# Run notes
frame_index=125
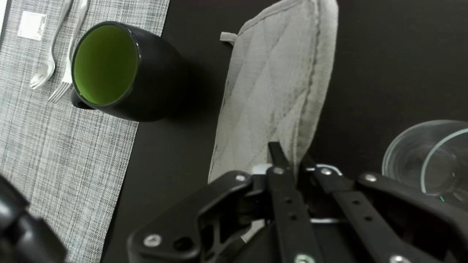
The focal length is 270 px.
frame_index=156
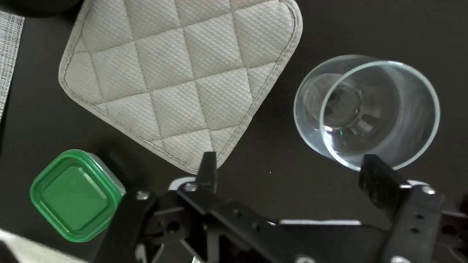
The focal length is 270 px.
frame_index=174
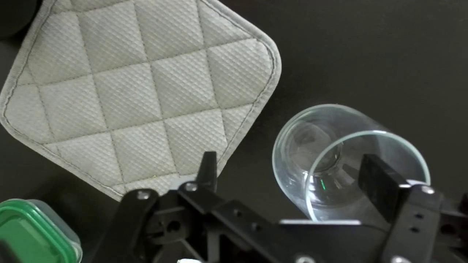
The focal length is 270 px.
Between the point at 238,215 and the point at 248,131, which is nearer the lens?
The point at 238,215
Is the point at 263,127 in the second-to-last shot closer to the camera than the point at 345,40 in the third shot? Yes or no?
No
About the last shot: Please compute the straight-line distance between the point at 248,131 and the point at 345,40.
11.8cm
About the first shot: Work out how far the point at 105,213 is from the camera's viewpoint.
39.2cm
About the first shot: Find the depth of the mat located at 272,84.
18.1cm
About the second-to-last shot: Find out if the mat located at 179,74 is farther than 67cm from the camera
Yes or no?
No
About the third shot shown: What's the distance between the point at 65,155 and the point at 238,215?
23.2cm
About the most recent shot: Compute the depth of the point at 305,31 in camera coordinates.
23.8cm
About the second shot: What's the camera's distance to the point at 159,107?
28.6cm
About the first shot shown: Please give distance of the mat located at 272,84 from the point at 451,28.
21.0cm
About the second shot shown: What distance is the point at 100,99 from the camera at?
29.4cm
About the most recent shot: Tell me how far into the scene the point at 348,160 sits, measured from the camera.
25.2cm
